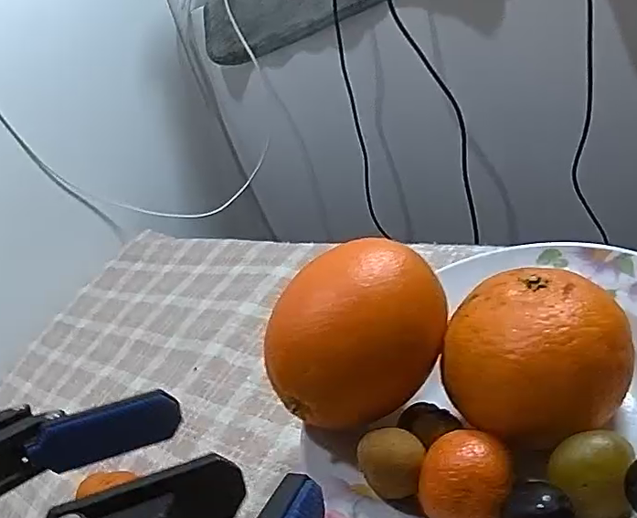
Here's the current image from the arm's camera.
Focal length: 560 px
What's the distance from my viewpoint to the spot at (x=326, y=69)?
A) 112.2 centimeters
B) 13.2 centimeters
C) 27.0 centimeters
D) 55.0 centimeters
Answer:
D
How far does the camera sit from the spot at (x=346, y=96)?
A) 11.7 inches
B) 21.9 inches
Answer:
B
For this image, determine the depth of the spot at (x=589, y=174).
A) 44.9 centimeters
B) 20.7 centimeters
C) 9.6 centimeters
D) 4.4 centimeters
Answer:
A
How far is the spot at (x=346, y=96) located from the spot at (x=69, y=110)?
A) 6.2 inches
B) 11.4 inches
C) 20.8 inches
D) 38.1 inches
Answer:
B
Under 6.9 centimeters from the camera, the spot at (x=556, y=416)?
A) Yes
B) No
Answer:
B
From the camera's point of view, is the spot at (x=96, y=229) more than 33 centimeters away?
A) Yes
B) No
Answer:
A
